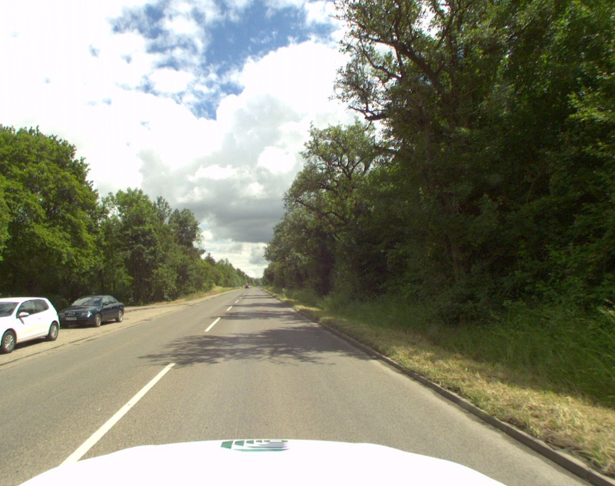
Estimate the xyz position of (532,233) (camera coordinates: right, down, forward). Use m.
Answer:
(4.88, -0.14, 10.12)

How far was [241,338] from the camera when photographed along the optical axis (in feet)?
38.2

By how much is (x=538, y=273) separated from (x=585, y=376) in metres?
4.47

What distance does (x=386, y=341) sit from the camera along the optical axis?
30.9ft

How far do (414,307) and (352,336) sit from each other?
5.21 meters

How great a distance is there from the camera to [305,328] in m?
14.4

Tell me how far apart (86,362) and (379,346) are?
6.37 m

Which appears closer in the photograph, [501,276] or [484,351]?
[484,351]

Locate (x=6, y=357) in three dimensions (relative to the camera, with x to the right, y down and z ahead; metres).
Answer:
(-7.71, 2.86, 9.34)

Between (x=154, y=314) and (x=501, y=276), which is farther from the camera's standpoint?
(x=154, y=314)

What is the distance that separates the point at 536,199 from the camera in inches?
419

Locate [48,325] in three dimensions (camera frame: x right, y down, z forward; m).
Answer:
(-8.48, 2.61, 12.22)

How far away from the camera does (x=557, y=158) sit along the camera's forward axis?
1038cm

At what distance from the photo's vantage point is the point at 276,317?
1923cm

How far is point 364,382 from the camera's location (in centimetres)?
643

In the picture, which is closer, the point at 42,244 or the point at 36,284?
the point at 42,244

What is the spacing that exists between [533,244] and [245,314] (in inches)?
571

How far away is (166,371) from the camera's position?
6.97 metres

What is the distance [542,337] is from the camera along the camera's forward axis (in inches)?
275

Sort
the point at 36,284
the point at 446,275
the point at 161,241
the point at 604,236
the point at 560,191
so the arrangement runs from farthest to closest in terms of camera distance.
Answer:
1. the point at 161,241
2. the point at 36,284
3. the point at 446,275
4. the point at 560,191
5. the point at 604,236

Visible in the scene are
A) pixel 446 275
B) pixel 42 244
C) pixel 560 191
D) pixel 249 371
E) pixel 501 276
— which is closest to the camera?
pixel 249 371

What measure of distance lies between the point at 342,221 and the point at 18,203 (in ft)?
78.7

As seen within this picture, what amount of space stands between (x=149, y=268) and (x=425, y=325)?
33.6m
